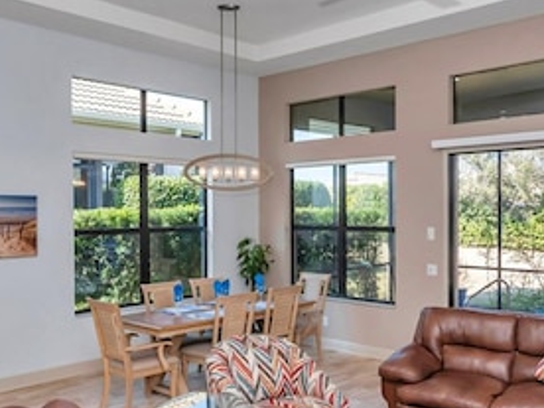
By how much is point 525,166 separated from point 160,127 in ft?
13.6

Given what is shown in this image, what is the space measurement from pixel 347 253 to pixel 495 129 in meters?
2.44

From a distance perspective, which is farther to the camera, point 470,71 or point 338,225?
point 338,225

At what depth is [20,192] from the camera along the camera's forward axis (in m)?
6.05

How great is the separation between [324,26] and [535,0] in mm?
2344

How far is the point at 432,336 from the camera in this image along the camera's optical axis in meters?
4.62

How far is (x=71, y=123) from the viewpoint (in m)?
6.41

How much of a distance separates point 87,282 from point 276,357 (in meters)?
3.29

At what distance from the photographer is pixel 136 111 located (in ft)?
23.0

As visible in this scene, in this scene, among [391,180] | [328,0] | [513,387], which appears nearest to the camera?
[513,387]

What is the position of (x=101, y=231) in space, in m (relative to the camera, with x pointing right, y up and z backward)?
(-1.80, -0.30, -6.70)

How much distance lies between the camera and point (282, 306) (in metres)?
5.82

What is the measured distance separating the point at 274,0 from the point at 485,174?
8.97ft

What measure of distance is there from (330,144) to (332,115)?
1.27ft

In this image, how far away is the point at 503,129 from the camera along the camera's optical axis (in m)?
5.58

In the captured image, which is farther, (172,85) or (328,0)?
(172,85)

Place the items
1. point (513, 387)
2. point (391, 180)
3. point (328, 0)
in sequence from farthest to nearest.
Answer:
point (391, 180) > point (328, 0) > point (513, 387)

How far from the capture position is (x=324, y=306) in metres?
6.65

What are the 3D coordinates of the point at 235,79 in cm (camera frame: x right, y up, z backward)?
(-43, 161, -784)

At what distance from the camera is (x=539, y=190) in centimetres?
551

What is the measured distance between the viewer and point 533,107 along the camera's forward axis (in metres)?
5.45

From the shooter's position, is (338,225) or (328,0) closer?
(328,0)

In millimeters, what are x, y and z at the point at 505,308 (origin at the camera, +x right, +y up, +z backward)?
(2413, -1074, -5832)
